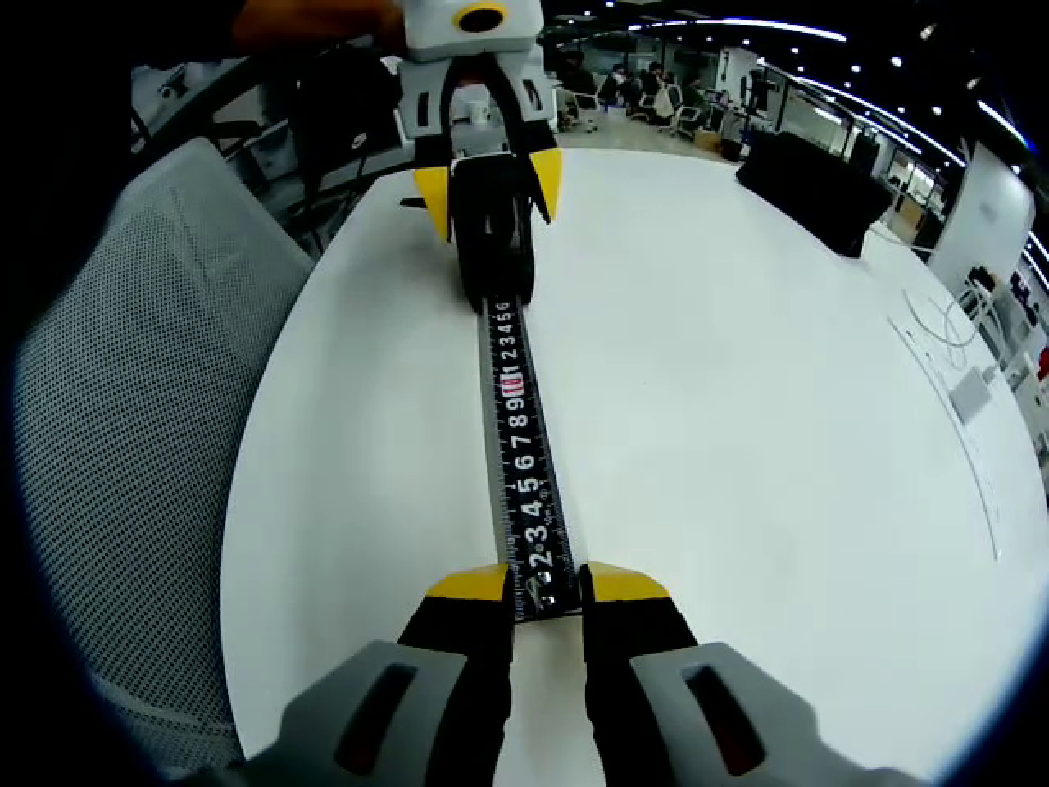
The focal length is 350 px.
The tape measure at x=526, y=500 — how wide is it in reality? approximately 2.6 cm
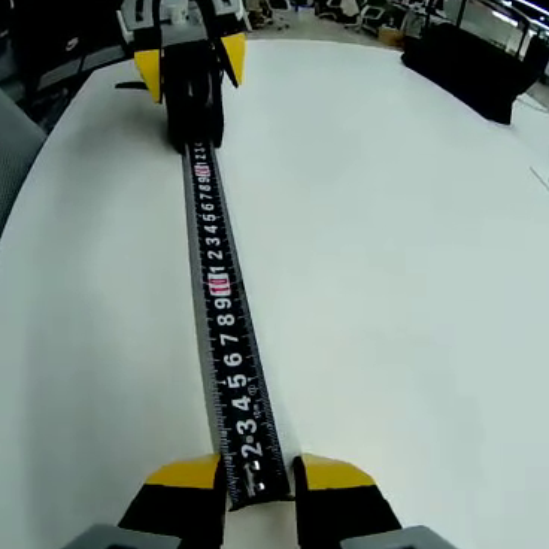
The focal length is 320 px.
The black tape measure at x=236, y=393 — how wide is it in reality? approximately 2.5 cm
